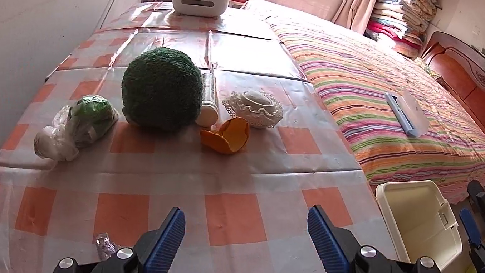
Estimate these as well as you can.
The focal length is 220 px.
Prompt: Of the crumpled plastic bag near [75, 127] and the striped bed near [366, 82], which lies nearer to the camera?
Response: The crumpled plastic bag is closer.

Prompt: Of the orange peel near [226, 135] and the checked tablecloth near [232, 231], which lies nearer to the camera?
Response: The checked tablecloth is closer.

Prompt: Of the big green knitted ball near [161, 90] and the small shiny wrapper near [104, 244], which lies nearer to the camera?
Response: The small shiny wrapper is closer.

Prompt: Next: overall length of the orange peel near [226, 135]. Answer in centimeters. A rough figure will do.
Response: Approximately 6cm.

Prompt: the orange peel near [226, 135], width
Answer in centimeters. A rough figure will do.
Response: Around 4cm across.

